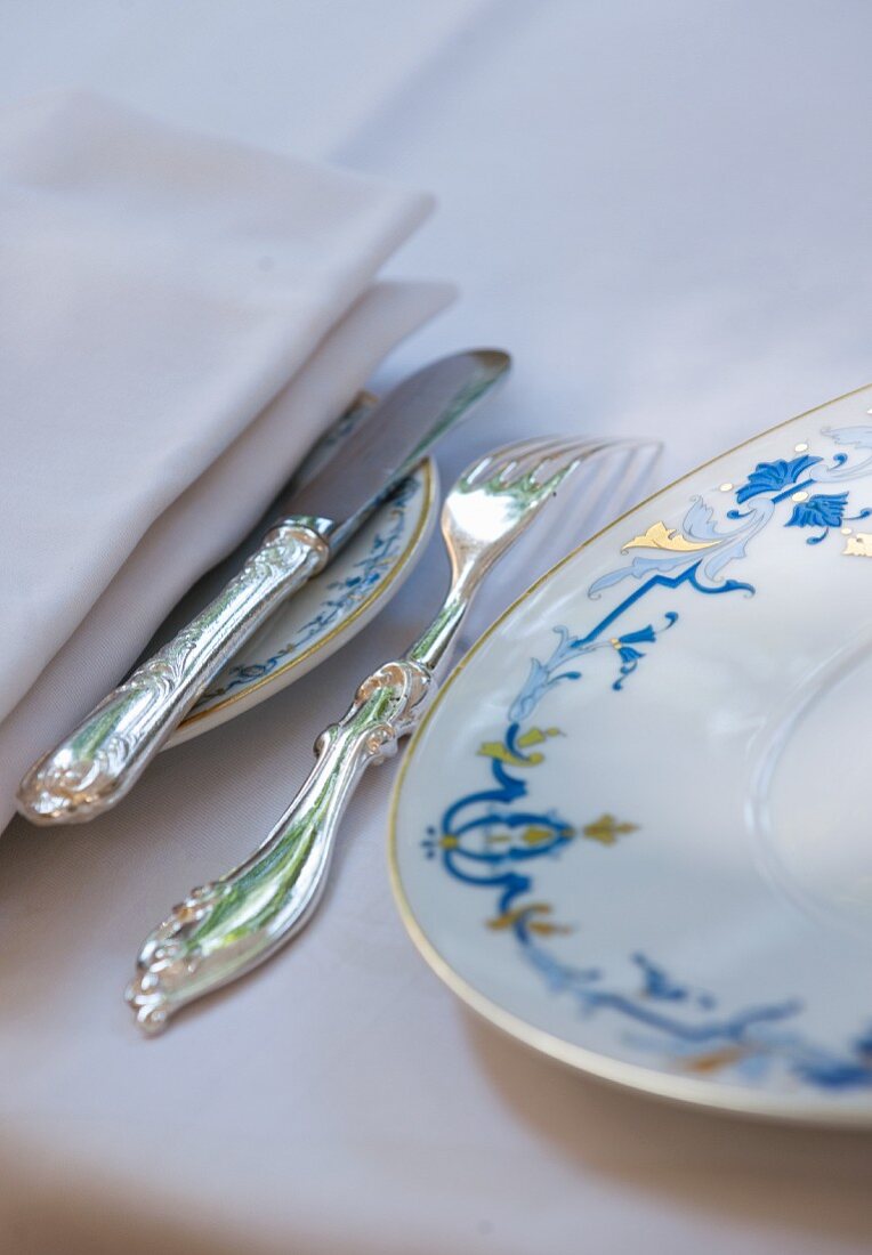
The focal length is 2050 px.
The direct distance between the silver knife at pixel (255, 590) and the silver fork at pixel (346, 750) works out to 0.05 m.
